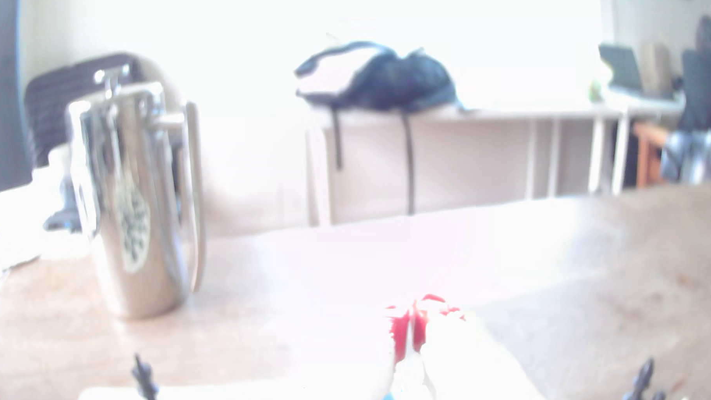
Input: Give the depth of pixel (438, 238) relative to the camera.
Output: The camera is 58.9 centimetres from pixel (438, 238).
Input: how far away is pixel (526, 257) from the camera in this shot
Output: 52.5 centimetres or so.
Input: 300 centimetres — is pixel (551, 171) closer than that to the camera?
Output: yes
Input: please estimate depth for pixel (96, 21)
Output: Roughly 120.5 centimetres from the viewpoint.
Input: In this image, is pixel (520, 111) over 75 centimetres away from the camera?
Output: yes
